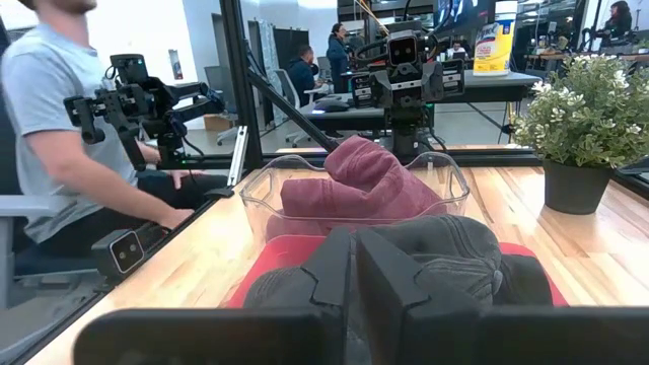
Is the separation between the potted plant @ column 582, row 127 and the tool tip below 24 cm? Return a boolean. false
